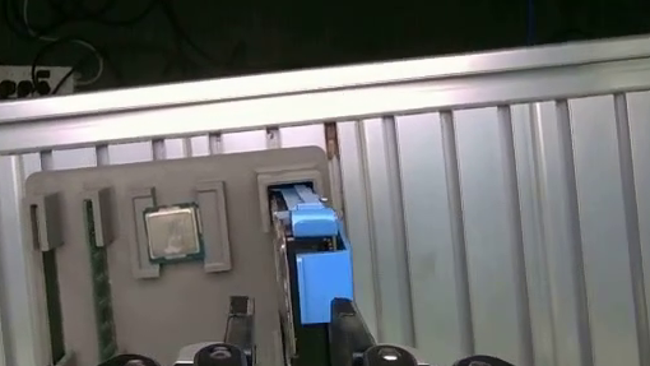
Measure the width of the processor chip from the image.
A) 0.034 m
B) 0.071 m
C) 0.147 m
A) 0.034 m
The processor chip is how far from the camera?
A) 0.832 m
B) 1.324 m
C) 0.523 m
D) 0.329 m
D) 0.329 m
